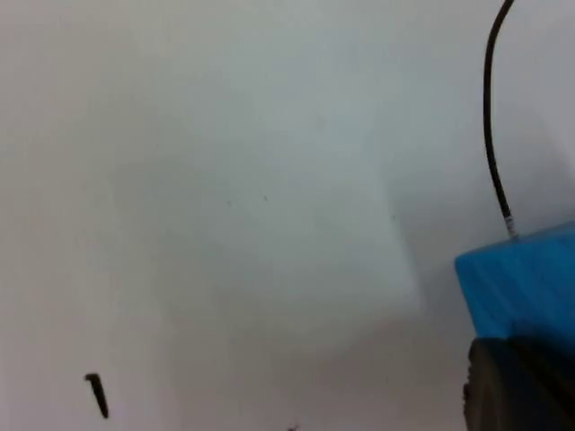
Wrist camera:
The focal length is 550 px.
Query: depth from camera for the surface at (283, 268)
I need it in millimetres.
Result: 144
Query: How far away does the surface at (487, 74) sit from the point where this was shot? I need it in millimetres.
Result: 165
Query: In this picture, how far from the camera is the surface at (343, 204)? I need it in millimetres.
Result: 150
Query: Estimate the camera's range to the surface at (222, 252). I need it in millimetres.
Result: 142
